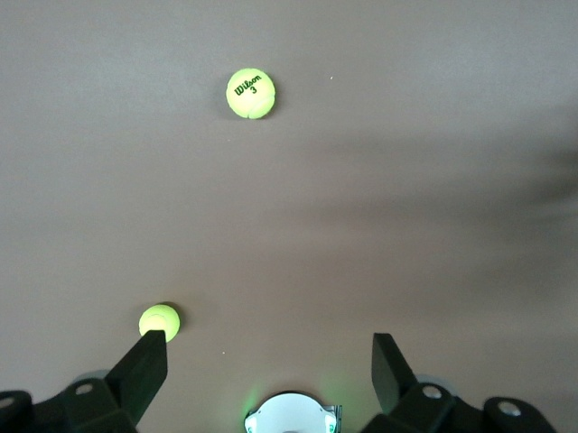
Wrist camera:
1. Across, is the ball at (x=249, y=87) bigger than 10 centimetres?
no
